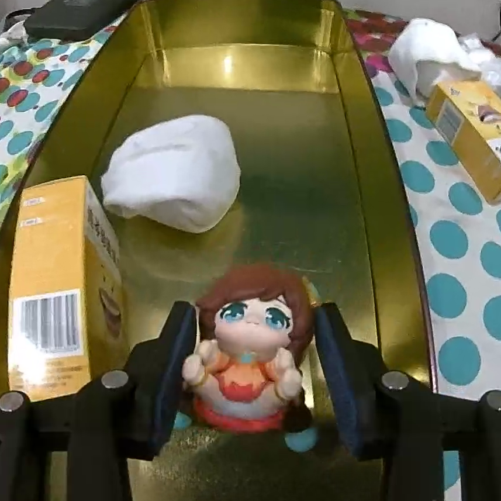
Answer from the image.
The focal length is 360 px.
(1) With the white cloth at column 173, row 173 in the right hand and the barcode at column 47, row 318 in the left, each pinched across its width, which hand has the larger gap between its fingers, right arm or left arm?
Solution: Right arm
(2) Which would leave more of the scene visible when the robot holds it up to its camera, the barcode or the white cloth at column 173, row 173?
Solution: The barcode
